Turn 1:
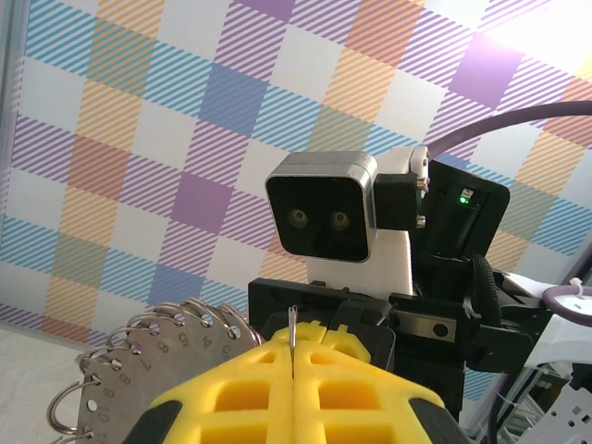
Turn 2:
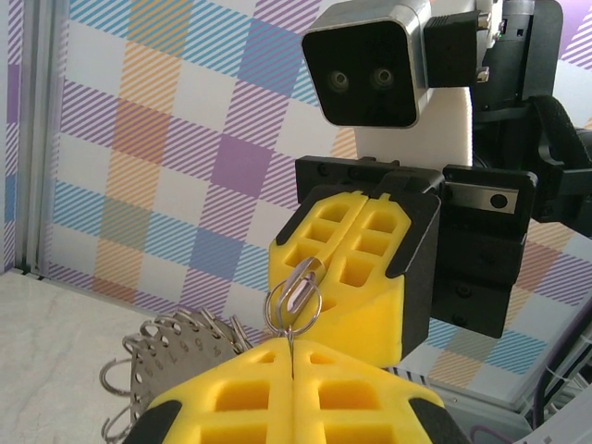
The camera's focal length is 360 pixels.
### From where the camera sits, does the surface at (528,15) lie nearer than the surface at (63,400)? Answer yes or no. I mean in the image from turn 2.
Yes

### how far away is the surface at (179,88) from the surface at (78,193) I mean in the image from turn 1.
249 mm

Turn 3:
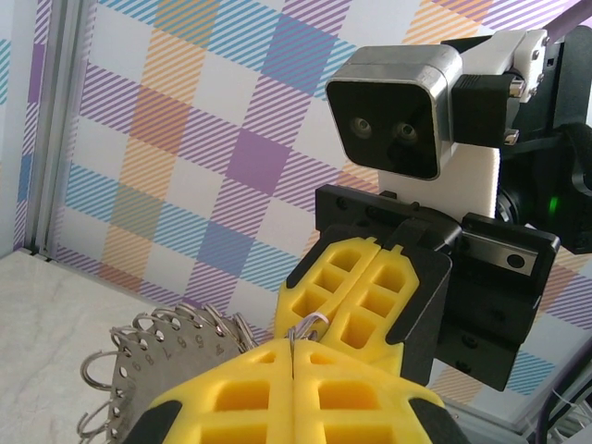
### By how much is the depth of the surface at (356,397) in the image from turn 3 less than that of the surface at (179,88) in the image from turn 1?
483 mm

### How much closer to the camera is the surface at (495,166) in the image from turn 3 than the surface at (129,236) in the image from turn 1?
492 mm

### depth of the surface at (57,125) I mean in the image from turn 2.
603 mm

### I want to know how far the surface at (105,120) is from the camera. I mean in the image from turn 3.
607 mm

